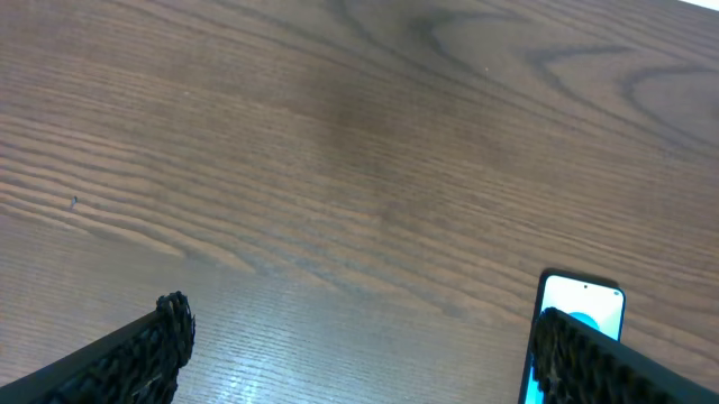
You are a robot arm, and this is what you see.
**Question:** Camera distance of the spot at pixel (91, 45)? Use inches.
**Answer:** 12.3 in.

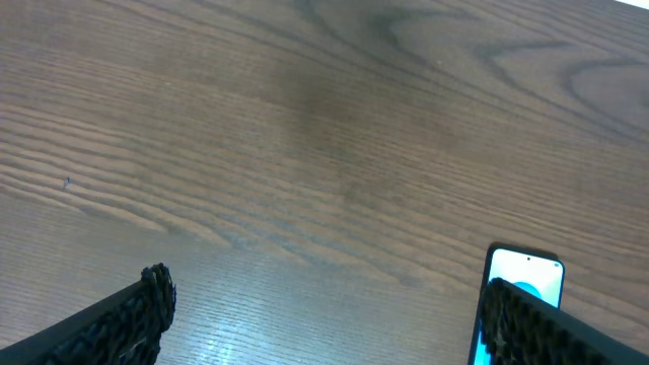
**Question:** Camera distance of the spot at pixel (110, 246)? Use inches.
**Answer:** 11.7 in.

